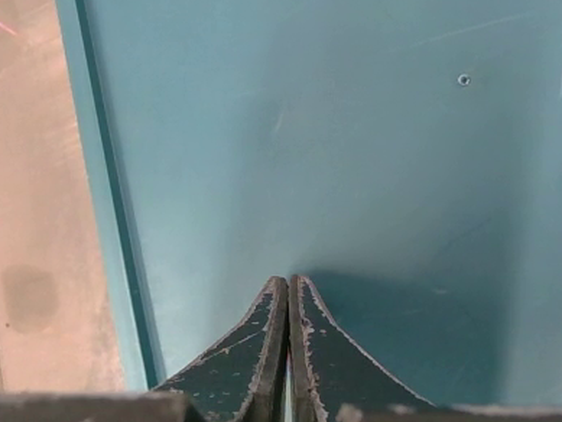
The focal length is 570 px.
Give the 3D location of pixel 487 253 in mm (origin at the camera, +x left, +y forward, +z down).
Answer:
(-52, 140, 11)

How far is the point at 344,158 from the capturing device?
15.4 centimetres

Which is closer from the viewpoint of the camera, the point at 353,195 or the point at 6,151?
the point at 353,195

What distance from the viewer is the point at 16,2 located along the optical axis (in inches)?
11.86

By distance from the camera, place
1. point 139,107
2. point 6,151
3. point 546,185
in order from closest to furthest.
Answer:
point 546,185 → point 139,107 → point 6,151

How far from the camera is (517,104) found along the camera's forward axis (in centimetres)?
14.0

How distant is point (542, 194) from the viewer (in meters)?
0.137

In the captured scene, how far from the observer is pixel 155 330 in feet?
0.547

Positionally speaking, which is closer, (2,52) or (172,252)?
(172,252)

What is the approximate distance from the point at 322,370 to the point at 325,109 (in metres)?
0.089

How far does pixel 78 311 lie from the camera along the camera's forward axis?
0.271 metres

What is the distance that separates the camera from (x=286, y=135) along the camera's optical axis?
0.525 feet

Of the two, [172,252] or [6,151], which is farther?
[6,151]

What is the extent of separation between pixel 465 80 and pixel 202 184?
0.079 metres

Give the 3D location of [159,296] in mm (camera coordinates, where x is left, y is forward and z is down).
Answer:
(36, 168, 25)

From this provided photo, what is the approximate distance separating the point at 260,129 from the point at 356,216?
1.47 inches

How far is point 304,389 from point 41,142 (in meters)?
0.247

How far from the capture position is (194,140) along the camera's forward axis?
0.169m

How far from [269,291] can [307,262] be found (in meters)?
0.028

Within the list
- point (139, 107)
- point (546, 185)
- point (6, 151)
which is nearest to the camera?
point (546, 185)

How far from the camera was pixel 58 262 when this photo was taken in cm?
27.7

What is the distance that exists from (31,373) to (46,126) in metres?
0.122

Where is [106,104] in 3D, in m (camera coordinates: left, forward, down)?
(0.055, 0.180, -0.033)
